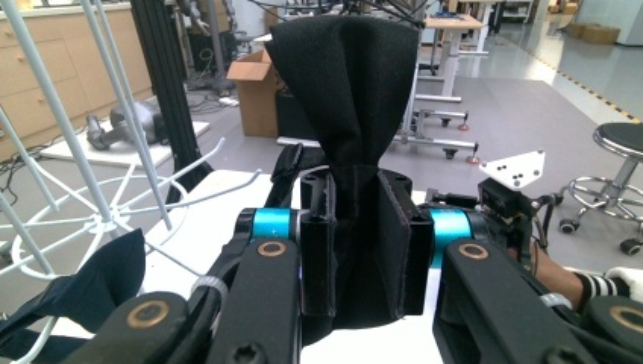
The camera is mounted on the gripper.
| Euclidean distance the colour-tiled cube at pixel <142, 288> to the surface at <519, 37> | not in the image |
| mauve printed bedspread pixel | mauve printed bedspread not visible |
